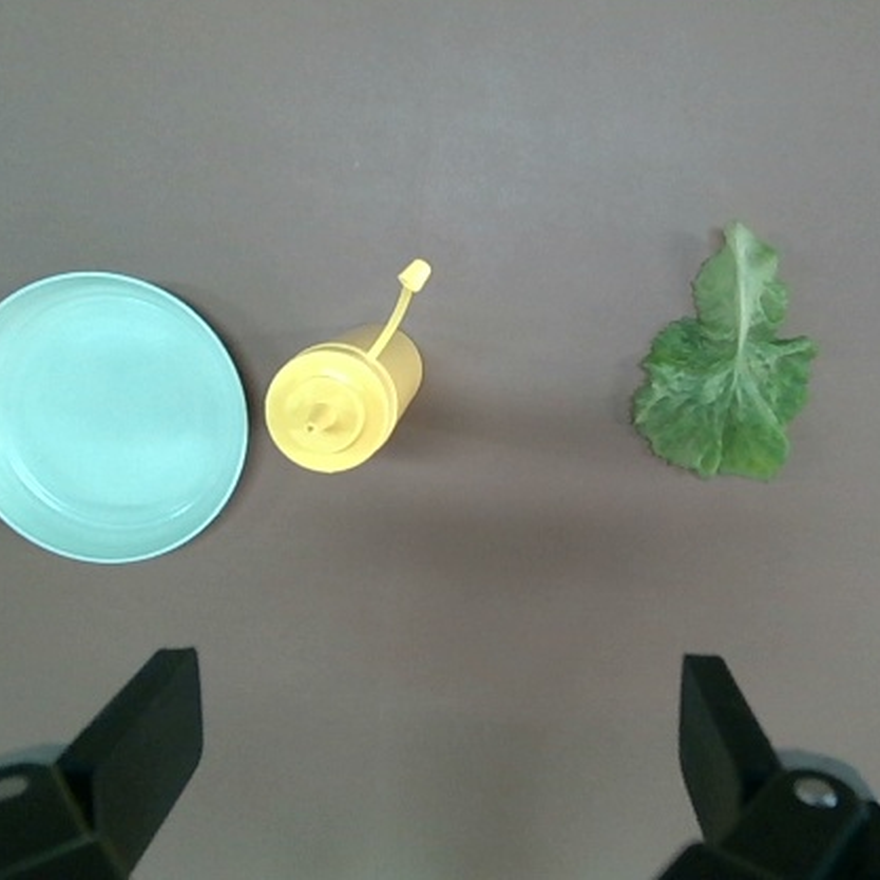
Query: Judging by the image, how wide do you think the ruffled green lettuce leaf is?
Result: ~108 millimetres.
Query: Compute the depth of the ruffled green lettuce leaf in camera coordinates.
Result: ~546 millimetres.
Query: How far does the yellow squeeze bottle lie from the point of view of this shot?
Result: ~395 millimetres.
Query: What is the real-world size of the ruffled green lettuce leaf at its longest?
Result: ~160 millimetres.
Query: What's the range from the camera to the mint-green plate?
Result: ~562 millimetres.
